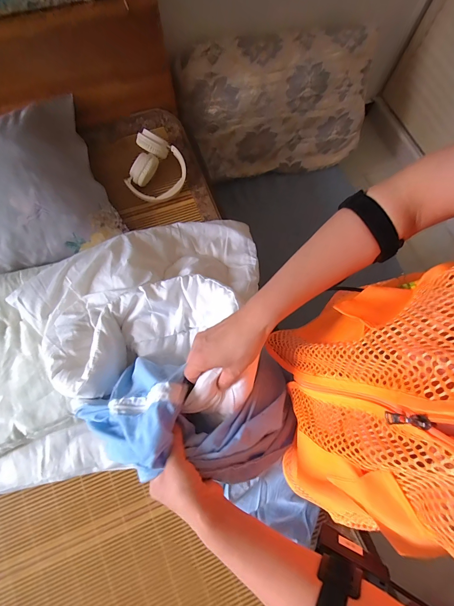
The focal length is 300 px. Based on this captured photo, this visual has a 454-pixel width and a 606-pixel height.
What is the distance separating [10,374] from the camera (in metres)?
0.632

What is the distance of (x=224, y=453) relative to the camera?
372mm

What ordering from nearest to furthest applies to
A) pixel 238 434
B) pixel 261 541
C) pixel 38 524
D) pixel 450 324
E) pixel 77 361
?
pixel 450 324 < pixel 261 541 < pixel 238 434 < pixel 77 361 < pixel 38 524

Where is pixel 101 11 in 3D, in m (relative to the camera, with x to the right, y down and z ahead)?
(-0.278, -0.642, 0.658)

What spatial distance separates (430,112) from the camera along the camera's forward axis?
1.359 metres

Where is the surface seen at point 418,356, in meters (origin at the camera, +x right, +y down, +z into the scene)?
(0.144, 0.040, 0.225)

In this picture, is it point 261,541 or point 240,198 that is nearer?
point 261,541

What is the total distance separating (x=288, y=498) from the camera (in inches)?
21.20

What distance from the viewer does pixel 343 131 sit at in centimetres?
120.2

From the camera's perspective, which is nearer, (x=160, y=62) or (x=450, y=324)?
(x=450, y=324)

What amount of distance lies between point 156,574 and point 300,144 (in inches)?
55.17

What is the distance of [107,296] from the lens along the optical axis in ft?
2.065

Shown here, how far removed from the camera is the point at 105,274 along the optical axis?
671mm

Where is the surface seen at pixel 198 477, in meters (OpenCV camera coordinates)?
(-0.033, 0.204, 0.348)

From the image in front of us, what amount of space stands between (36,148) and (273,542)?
855 mm

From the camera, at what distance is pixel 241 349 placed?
1.069 feet

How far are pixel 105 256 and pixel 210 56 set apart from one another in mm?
686

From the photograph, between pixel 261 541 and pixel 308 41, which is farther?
pixel 308 41

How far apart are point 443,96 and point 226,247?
1.329 metres

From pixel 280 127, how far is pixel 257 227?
1.273 ft

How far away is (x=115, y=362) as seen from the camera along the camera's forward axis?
51.3cm

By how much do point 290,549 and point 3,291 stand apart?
731 mm

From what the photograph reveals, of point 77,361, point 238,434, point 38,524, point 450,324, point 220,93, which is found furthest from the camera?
point 220,93
